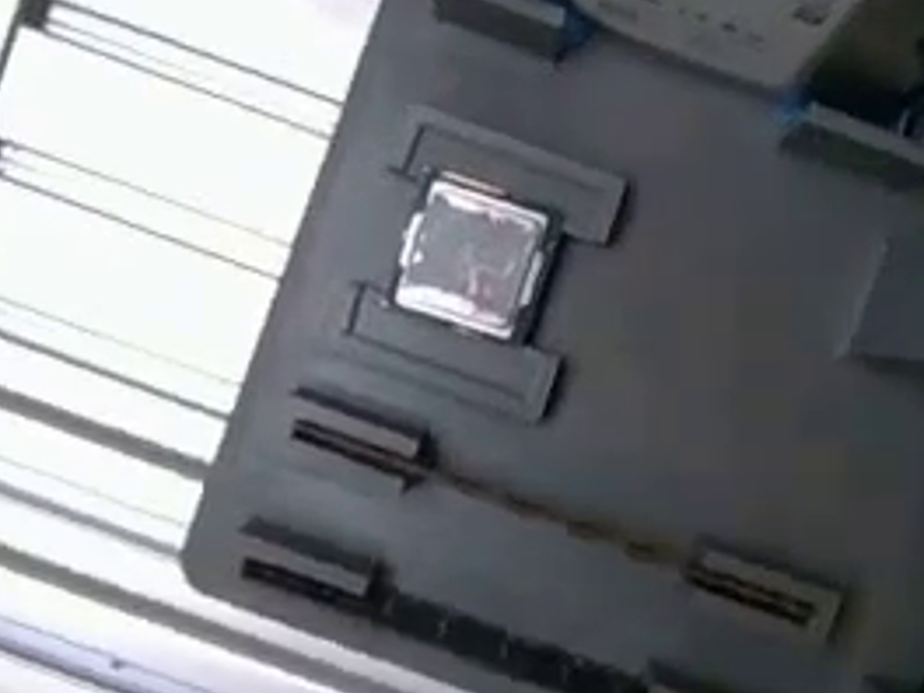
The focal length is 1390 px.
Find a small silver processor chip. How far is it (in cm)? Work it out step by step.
Pixel: (477, 246)
Edges: (403, 233), (542, 283)
Size in the image = √((542 − 403)² + (283 − 233)²) = 148 px
True size ≈ 3.6 cm
Depth = focal length × true size ÷ size in the image = 1390 × 3.6 ÷ 148 = 33.8 cm
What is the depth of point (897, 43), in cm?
27.9
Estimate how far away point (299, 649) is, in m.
0.367
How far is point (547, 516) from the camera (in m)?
0.356
